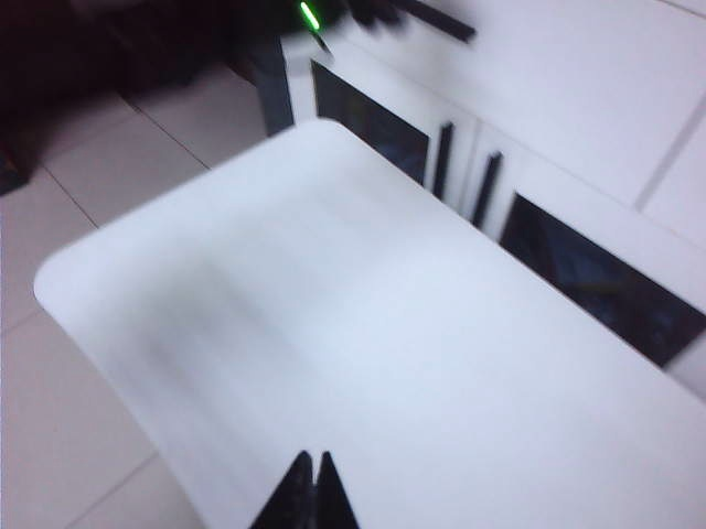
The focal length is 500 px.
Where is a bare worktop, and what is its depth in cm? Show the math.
Position in the image: (364, 332)
Opposite edges: (60, 324), (599, 324)
Apparent size = 599 − 60 = 539 px
True size ≈ 61.1 cm
Distance from the camera = focal length × true size / apparent size = 500 × 61.1 / 539 = 56.7 cm
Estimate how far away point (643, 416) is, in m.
0.507
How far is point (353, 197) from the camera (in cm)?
68.4
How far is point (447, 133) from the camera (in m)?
0.642
